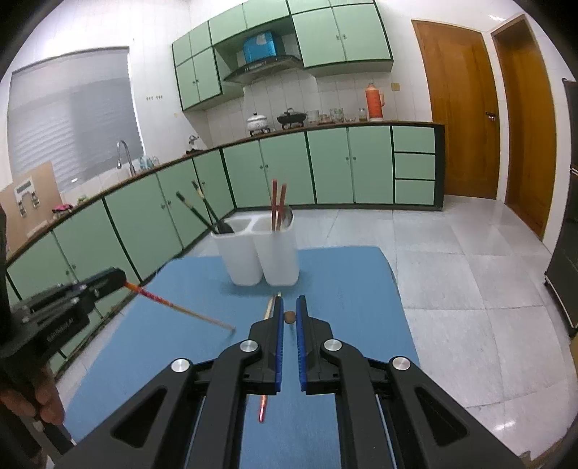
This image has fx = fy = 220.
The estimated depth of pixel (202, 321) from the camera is 14.3 in.
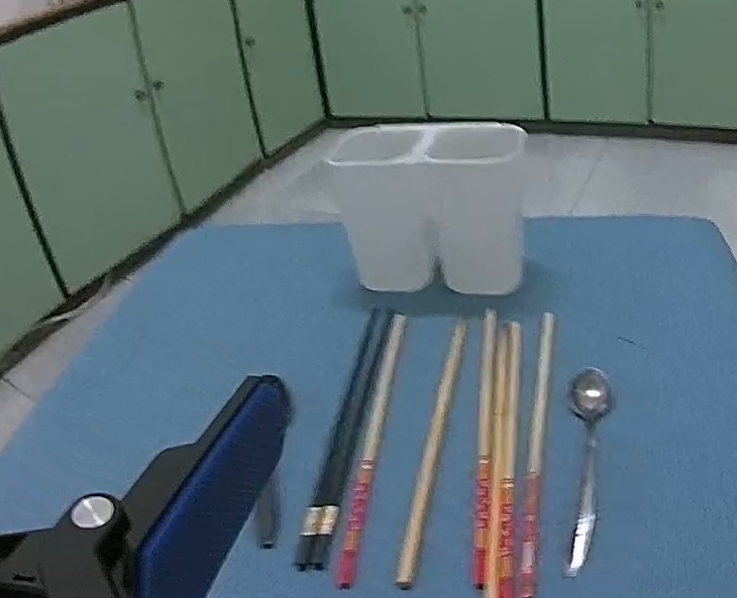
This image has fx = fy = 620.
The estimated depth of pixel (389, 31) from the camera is 83.5 in.
